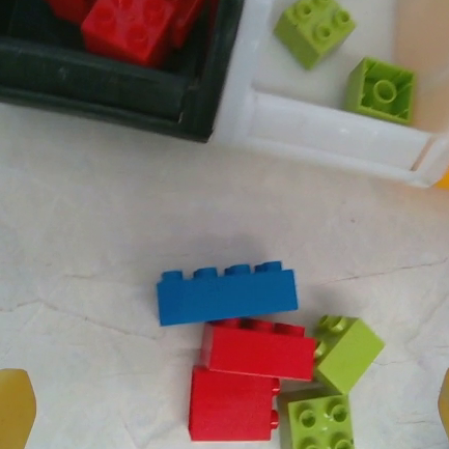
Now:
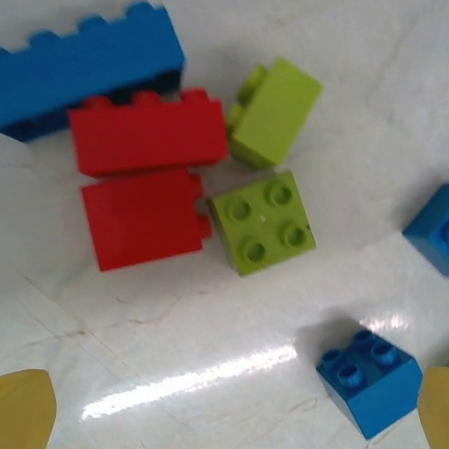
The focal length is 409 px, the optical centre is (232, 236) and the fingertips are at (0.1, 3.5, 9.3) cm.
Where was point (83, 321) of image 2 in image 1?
out of view
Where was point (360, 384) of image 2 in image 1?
out of view
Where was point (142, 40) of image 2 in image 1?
[273, 290]
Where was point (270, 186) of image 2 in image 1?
[332, 404]
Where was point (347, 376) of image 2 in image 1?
out of view
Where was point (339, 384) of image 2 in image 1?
out of view
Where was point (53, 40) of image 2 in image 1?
[215, 277]
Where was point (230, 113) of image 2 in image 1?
[318, 349]
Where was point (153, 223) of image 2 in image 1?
[240, 412]
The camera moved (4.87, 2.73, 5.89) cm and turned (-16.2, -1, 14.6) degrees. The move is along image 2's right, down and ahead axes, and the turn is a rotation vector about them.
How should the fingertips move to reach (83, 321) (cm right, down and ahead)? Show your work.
Match in image 1: out of view, so can't triangulate
Depth by eye: about 16.0 cm
Right of the camera = (x - centre x) * depth / focal length = (83 - 232) * 16.0 / 409 = -5.8 cm
Down from the camera = (y - centre y) * depth / focal length = (321 - 236) * 16.0 / 409 = 3.3 cm
Offset = (right, down, depth) - fingertips = (-5.8, 3.3, 16.0) - (0.1, 3.5, 9.3) = (-5.9, -0.2, 6.7) cm
Between the fingers? no
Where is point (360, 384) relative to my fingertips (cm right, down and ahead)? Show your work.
Match in image 1: out of view, so can't triangulate
Depth by eye: about 15.4 cm
Right of the camera = (x - centre x) * depth / focal length = (360 - 232) * 15.4 / 409 = 4.8 cm
Down from the camera = (y - centre y) * depth / focal length = (384 - 236) * 15.4 / 409 = 5.6 cm
Offset = (right, down, depth) - fingertips = (4.8, 5.6, 15.4) - (0.1, 3.5, 9.3) = (4.7, 2.1, 6.1) cm
Between the fingers? no
